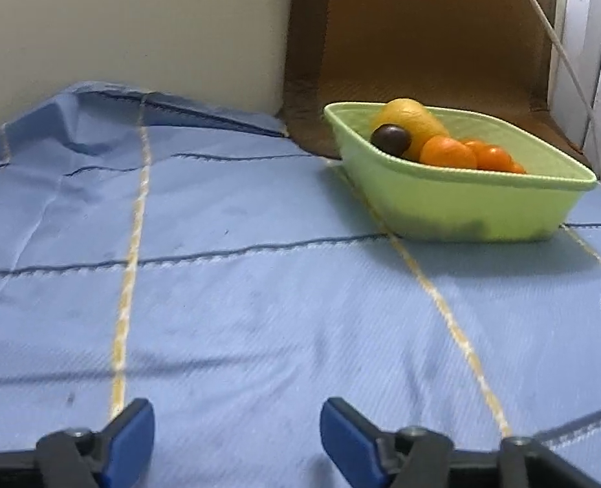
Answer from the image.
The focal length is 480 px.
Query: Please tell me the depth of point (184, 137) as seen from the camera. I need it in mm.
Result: 431 mm
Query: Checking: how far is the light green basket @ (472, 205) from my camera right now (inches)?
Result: 10.9 in
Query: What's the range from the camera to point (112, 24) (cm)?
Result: 43.3 cm
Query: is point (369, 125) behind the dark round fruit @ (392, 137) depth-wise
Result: Yes
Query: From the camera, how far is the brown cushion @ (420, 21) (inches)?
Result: 19.7 in
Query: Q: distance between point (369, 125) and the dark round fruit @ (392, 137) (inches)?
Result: 3.0 in
